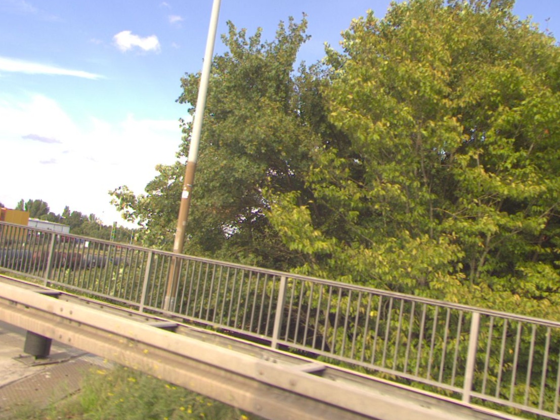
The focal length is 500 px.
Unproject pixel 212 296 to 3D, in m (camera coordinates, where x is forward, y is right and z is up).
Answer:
(7.30, -0.97, -1.22)

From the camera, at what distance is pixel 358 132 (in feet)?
25.6

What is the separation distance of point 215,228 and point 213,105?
8.79 feet

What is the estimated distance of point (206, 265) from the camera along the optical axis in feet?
28.3

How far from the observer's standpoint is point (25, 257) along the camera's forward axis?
9758mm

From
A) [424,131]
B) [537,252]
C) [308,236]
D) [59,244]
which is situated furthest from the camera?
[537,252]

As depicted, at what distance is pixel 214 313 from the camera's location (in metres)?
8.47

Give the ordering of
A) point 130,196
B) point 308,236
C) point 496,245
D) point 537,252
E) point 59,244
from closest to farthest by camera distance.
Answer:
point 308,236, point 59,244, point 496,245, point 537,252, point 130,196

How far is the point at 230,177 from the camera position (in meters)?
9.02

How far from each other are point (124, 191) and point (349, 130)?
8920 mm

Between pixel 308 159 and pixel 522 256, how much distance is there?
484 centimetres

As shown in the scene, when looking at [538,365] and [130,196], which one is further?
[130,196]

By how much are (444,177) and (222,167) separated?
17.2ft

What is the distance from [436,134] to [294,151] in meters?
3.28

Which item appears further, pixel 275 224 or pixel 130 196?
pixel 130 196

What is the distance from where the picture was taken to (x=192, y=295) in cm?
818

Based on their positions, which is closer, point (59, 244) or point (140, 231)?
point (59, 244)

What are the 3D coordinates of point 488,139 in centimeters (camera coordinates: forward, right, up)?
(868, 372, 122)

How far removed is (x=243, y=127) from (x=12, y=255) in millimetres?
5010

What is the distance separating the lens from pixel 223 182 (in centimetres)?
1000

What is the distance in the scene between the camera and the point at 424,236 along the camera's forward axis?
27.5 ft

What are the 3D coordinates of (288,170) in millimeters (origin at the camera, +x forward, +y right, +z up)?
(9803, 182, 727)

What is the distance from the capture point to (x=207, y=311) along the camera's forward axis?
27.3 feet
